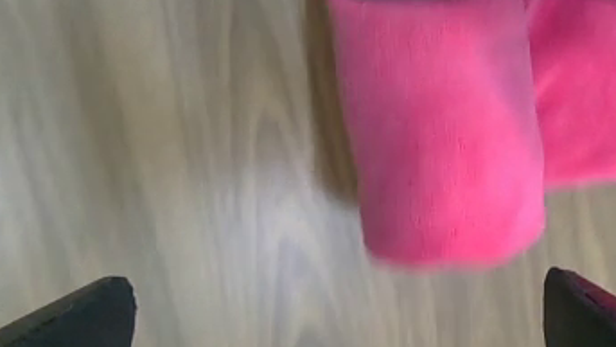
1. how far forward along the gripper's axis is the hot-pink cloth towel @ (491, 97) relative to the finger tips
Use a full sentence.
The fingertips would draw level with the hot-pink cloth towel @ (491, 97) after a forward move of 2.6 in.
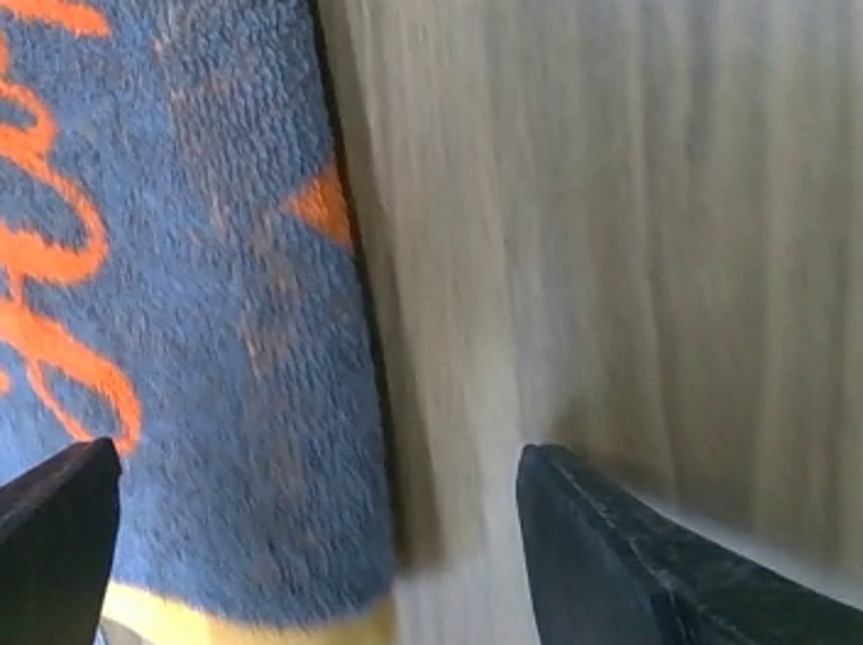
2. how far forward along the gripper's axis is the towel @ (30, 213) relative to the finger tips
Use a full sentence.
The fingertips would draw level with the towel @ (30, 213) after a forward move of 2.0 in.
